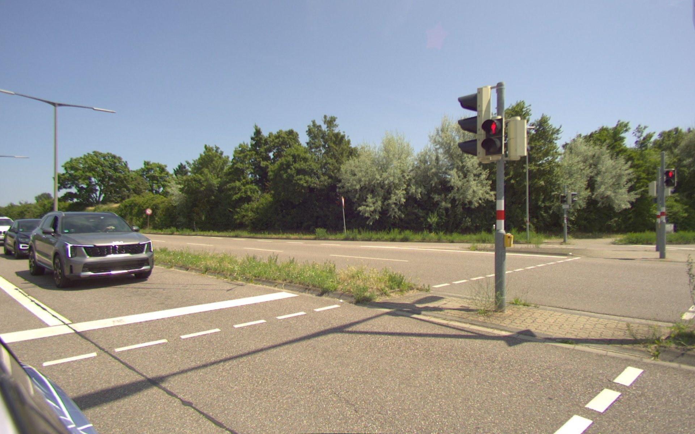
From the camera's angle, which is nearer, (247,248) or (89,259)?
(89,259)

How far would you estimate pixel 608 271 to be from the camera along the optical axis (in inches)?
377

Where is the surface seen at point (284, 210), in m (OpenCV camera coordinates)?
(-5.69, -0.61, 32.50)

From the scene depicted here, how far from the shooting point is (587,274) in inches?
358

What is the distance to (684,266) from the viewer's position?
33.4 ft

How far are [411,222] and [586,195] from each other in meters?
12.2

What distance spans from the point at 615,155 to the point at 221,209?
3420 centimetres

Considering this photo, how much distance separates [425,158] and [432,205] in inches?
143

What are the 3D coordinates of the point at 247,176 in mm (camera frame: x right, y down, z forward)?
(-9955, -3953, 35776)

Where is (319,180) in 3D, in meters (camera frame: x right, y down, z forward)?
(-2.49, -3.17, 31.76)

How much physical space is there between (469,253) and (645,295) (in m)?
7.93

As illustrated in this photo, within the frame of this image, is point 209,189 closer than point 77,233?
No

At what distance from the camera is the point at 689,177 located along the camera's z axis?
32191 millimetres

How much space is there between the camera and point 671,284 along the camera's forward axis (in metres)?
7.58

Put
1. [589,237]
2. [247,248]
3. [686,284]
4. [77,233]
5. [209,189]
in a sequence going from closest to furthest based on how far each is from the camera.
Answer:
[686,284] → [77,233] → [247,248] → [589,237] → [209,189]

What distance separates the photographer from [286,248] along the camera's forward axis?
17940 millimetres

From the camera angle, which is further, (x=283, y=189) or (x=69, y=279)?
(x=283, y=189)

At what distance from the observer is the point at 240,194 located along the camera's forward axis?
113ft

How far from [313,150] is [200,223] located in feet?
46.4

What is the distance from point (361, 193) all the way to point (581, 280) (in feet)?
65.9

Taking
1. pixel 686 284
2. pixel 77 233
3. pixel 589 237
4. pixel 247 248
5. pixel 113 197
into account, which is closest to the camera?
pixel 686 284

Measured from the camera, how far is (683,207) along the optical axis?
1144 inches

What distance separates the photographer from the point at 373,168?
2662 centimetres
